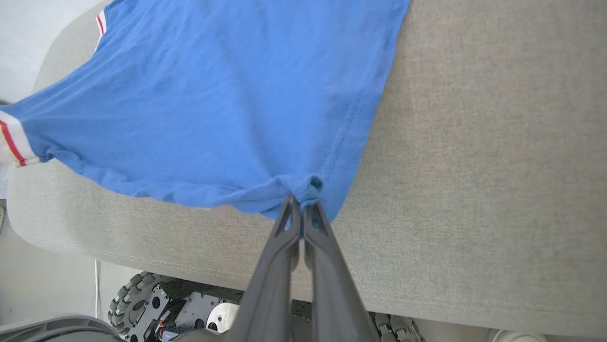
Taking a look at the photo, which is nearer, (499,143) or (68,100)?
(499,143)

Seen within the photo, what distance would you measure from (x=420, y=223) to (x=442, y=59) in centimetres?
12.1

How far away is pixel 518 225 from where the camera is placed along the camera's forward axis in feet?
0.46

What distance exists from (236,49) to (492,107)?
218 mm

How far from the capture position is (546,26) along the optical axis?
0.15 meters

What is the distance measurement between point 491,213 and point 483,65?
0.10 meters

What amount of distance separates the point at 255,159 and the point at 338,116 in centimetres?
7.3

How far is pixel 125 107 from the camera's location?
0.25 metres

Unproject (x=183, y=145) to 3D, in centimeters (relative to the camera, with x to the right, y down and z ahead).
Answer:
(-11.2, -2.3, 22.1)

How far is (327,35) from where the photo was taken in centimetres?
19.2

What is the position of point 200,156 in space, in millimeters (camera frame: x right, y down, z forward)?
(-91, -12, 212)

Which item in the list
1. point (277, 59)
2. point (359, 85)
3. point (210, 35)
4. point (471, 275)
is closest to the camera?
point (471, 275)

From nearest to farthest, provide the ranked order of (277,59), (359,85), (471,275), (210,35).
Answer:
(471,275), (359,85), (277,59), (210,35)

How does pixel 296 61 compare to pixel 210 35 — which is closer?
pixel 296 61

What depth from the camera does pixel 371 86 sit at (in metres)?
0.18

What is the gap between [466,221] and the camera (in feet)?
0.49

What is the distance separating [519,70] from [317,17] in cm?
15.5

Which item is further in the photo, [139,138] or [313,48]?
[139,138]

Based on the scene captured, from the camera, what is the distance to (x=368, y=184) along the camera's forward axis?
17.7 cm

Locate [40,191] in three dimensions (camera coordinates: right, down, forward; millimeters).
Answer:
(-414, 34, 351)

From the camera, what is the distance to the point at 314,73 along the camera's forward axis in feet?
0.63

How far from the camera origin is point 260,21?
0.726 ft

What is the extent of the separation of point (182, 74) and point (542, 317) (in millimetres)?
347
